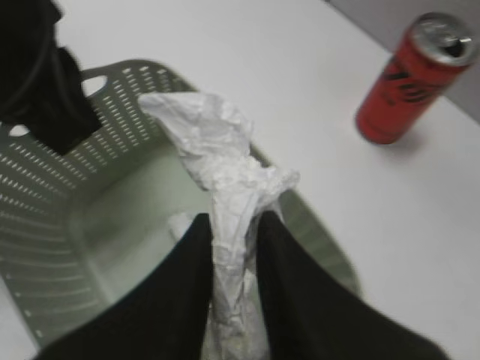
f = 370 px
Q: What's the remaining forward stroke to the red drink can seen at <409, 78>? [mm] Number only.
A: 218
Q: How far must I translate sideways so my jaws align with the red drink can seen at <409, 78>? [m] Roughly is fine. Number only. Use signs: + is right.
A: 0.15
